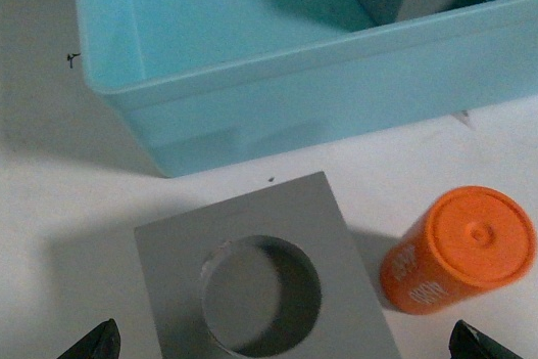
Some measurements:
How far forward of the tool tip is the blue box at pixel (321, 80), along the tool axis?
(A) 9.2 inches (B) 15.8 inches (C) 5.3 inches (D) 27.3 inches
C
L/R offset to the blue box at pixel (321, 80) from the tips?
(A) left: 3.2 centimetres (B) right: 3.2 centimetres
B
